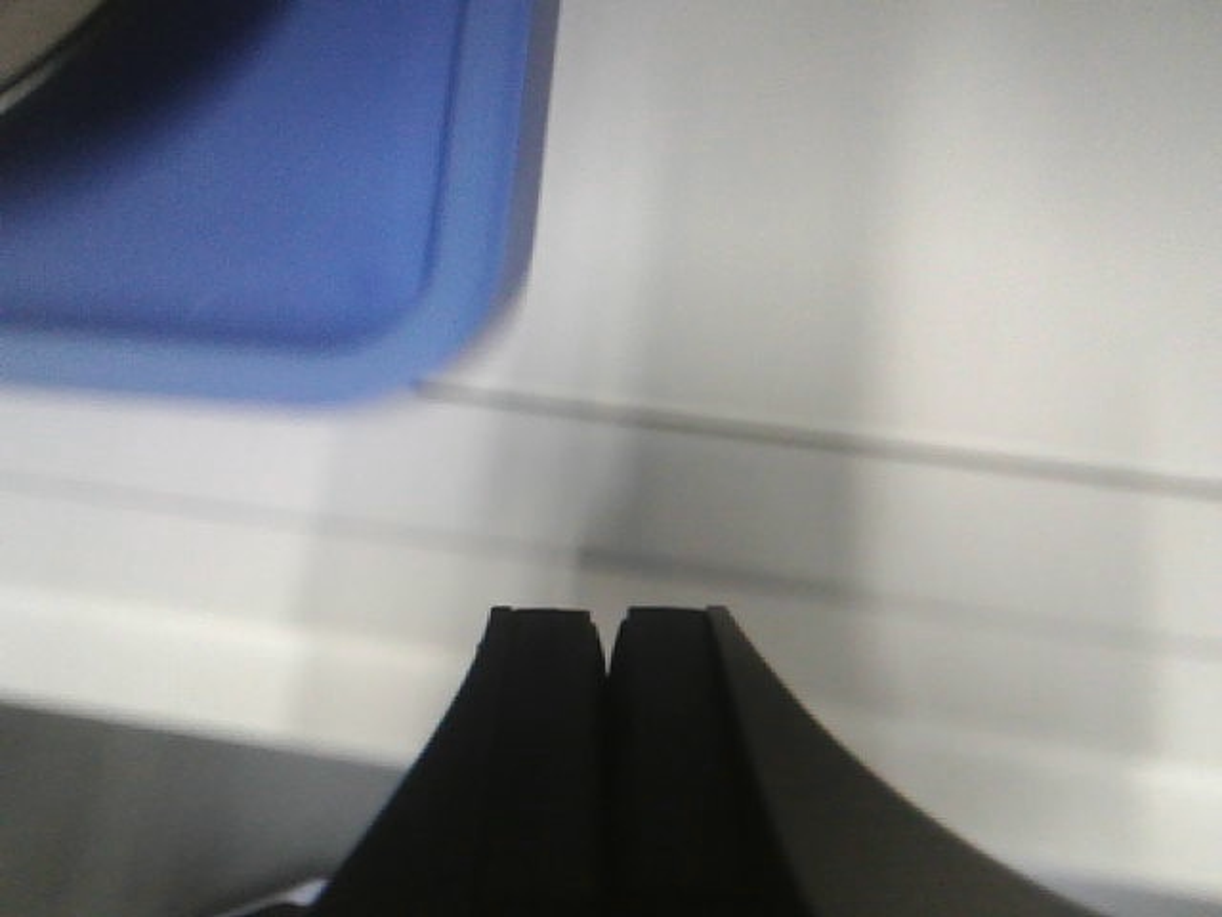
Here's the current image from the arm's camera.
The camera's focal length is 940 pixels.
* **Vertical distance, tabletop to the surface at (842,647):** 0.0 cm
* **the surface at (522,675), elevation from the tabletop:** 11.0 cm
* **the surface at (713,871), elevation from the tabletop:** 13.1 cm
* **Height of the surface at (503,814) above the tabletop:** 12.9 cm
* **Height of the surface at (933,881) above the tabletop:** 13.8 cm
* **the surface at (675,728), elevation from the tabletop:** 11.5 cm
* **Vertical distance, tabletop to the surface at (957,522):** 0.0 cm
